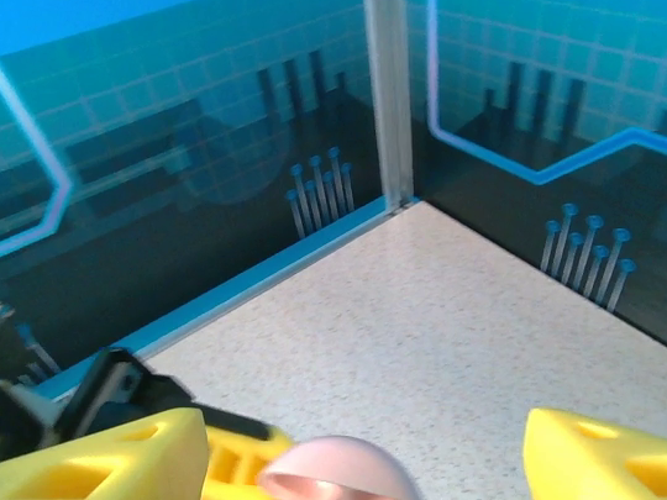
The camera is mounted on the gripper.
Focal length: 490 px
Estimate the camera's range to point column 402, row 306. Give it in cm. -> Approximately 71.0 centimeters
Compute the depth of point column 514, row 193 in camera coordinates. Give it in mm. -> Approximately 704 millimeters
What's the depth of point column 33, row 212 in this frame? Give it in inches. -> Approximately 23.7 inches
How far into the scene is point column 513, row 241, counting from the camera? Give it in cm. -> Approximately 75.1 centimeters
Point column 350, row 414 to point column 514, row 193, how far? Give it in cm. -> Approximately 39.5 centimeters
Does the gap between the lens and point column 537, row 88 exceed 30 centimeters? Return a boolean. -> True
